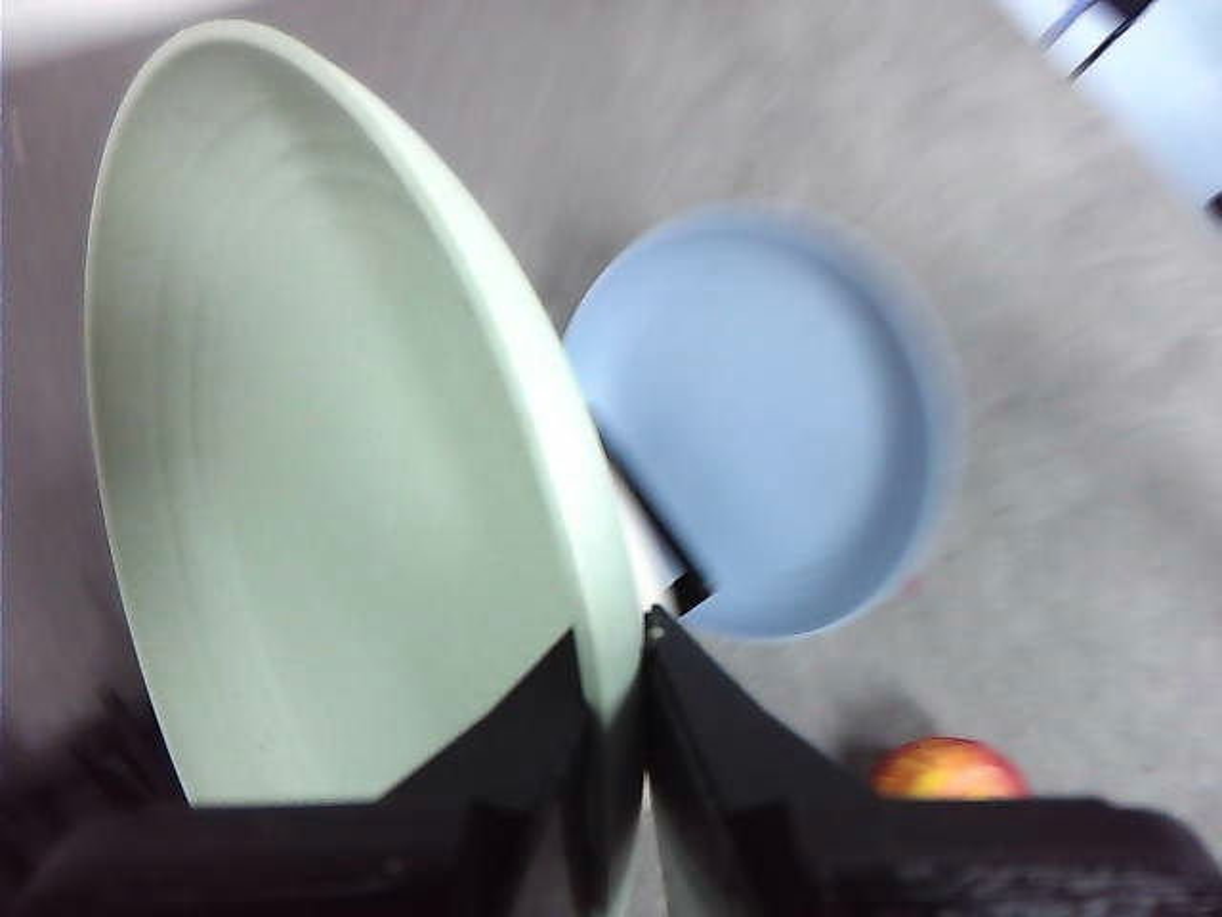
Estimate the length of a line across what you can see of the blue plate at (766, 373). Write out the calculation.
True size ≈ 18.8 cm
Edges: (694, 214), (870, 602)
Size in pixels = √((870 - 694)² + (602 - 214)²) = 426 px
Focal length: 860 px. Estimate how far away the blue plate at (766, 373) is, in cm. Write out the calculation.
Depth = focal length × true size / size in pixels = 860 × 18.8 / 426 = 38.0 cm
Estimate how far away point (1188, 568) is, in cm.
58.0
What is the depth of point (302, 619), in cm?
20.6
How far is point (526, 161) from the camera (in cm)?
55.8
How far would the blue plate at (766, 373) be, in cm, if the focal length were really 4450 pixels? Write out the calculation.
Depth = focal length × true size / size in pixels = 4450 × 18.8 / 426 = 196.4 cm
